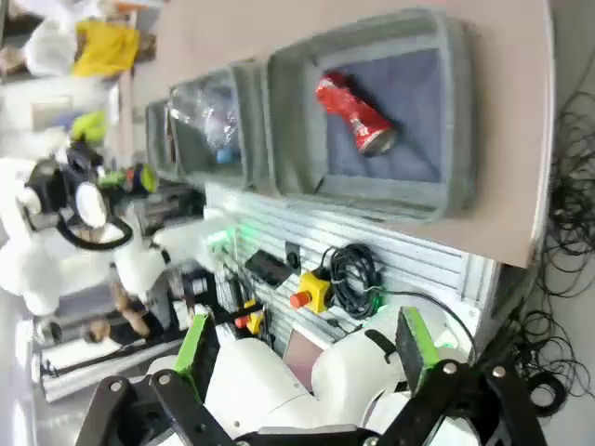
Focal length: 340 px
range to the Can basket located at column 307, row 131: 52.2 centimeters
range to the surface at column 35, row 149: 383.4 centimeters
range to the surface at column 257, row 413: 36.1 centimeters
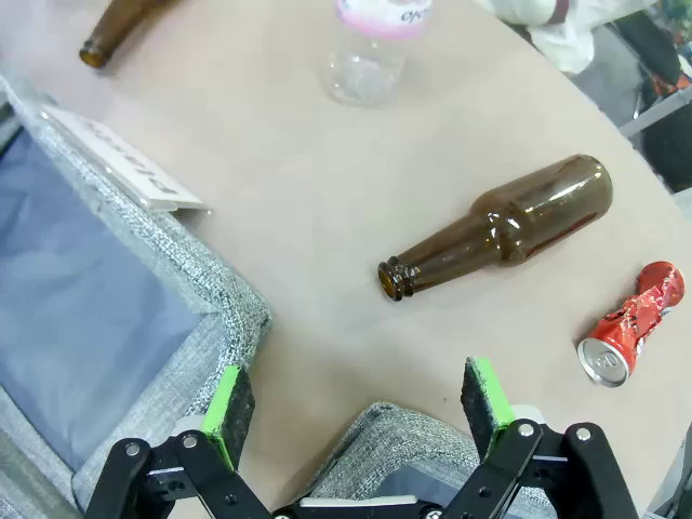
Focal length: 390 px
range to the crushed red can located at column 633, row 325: 25.2 centimeters
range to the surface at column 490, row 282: 27.6 centimeters
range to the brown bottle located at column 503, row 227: 23.9 centimeters
